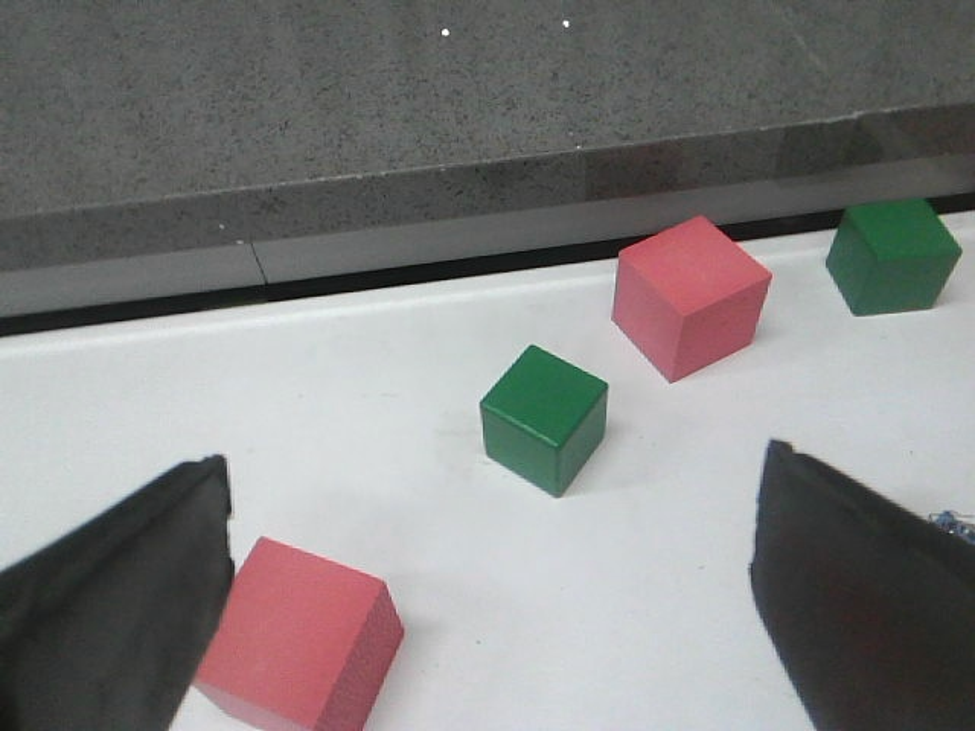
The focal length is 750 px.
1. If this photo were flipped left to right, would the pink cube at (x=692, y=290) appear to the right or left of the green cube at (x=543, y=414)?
left
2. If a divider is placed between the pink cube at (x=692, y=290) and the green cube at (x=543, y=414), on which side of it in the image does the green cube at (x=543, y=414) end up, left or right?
left
